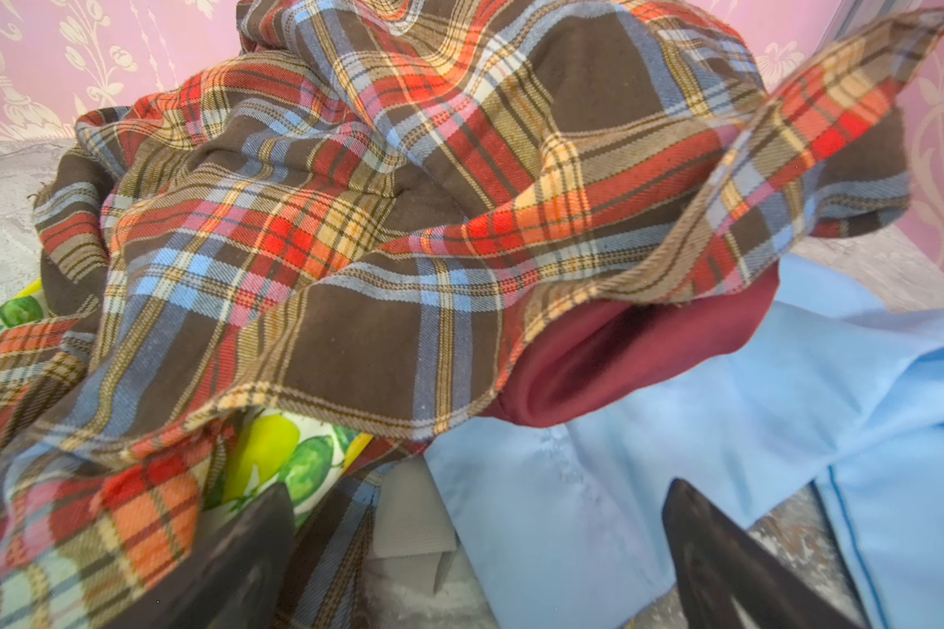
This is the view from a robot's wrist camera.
On which side should I place a label so it sits over the lemon-print cloth located at (27,308), left or right?

left

After a vertical flip of this frame, where would the lemon-print cloth located at (27,308) appear: right or left?

left

